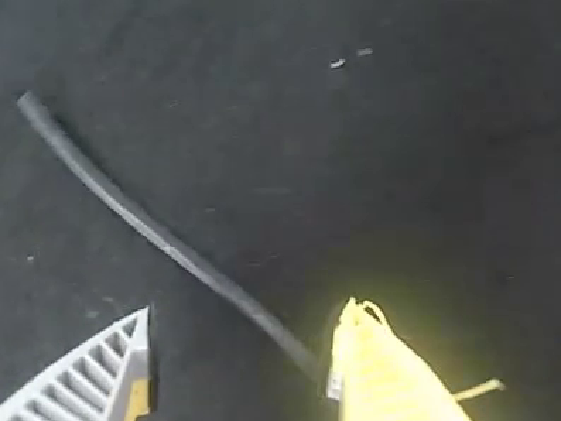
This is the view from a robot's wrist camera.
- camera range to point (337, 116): 184mm
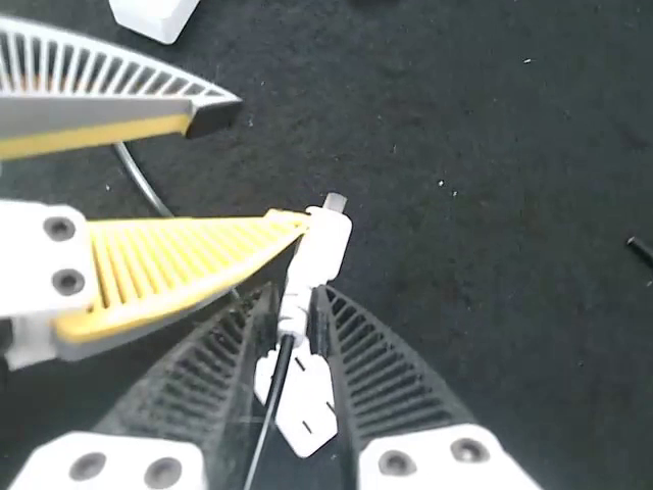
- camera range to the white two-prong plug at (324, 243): 121mm
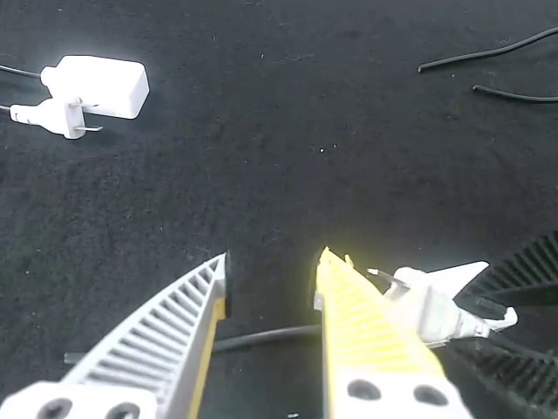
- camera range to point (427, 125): 247mm
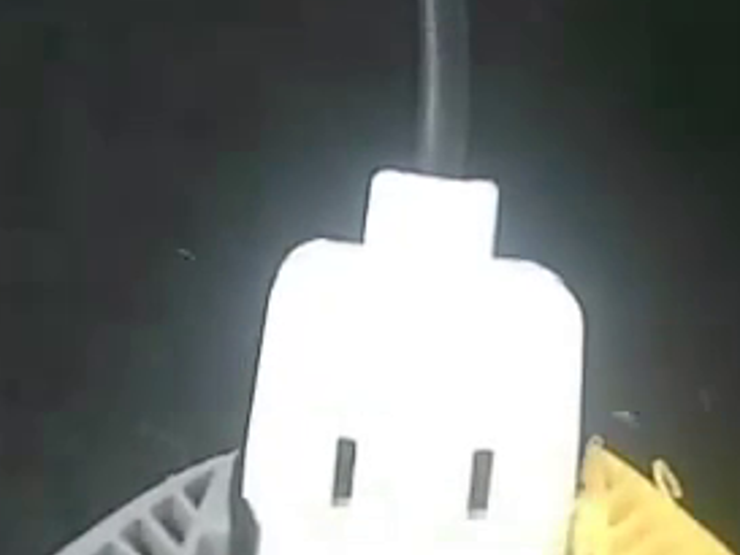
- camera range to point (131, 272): 242mm
